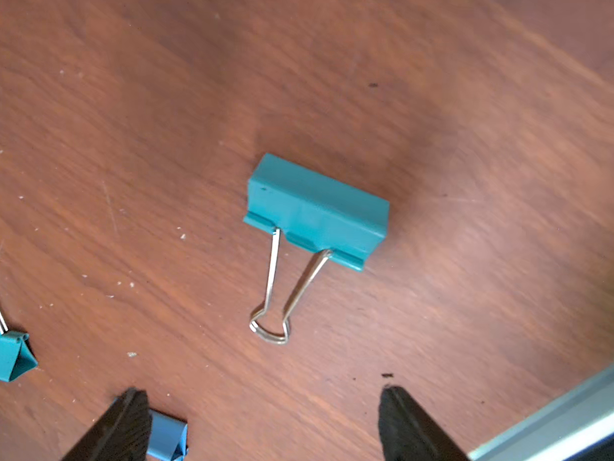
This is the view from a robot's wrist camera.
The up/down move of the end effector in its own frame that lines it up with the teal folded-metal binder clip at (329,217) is 36mm up.
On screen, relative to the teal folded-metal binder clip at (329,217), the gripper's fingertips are lower.
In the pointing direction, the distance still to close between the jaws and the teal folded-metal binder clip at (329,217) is 42mm.
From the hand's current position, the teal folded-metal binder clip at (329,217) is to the right.
